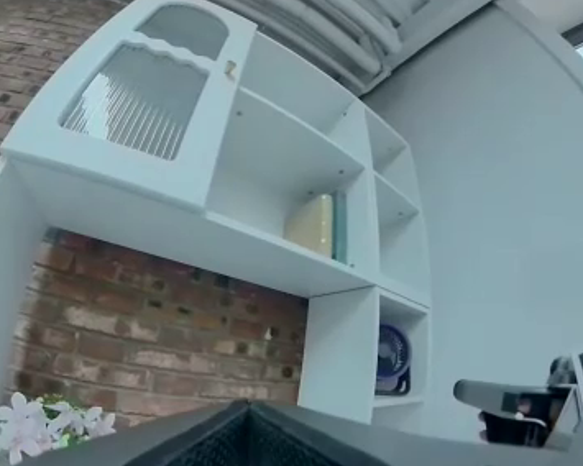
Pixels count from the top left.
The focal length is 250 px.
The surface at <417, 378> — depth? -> 62.1 centimetres
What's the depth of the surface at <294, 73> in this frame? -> 79.2 centimetres
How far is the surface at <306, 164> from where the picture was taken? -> 72.8 centimetres
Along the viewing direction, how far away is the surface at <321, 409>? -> 53.6 centimetres
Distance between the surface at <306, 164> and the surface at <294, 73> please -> 34.8 centimetres
